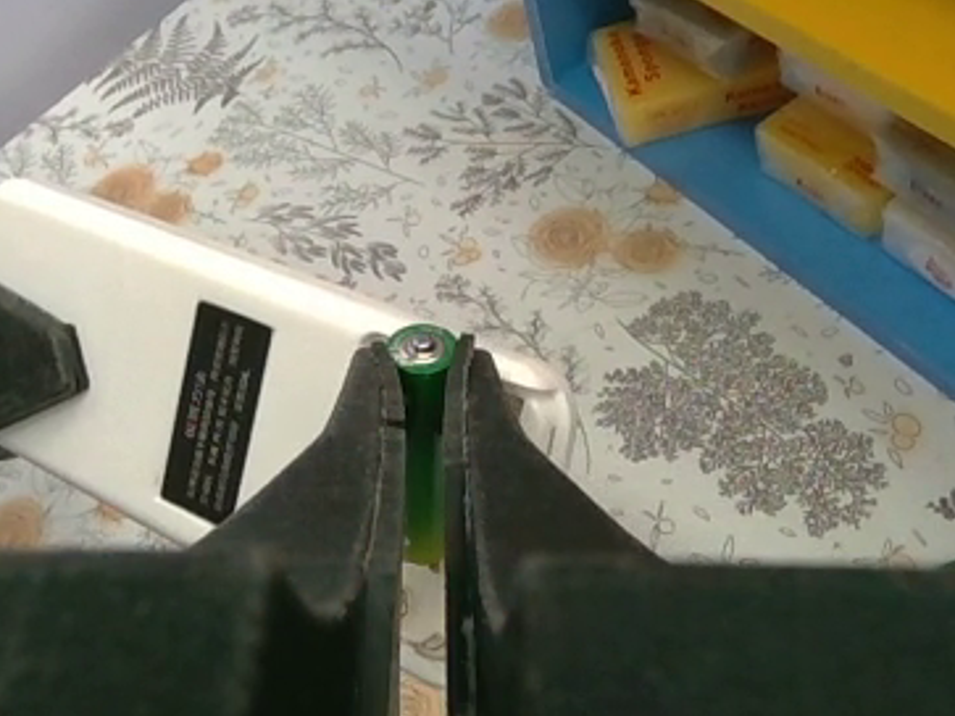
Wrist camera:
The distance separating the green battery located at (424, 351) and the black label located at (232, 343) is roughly 0.051 metres.
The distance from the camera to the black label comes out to 0.178 metres.
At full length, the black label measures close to 0.036 metres.
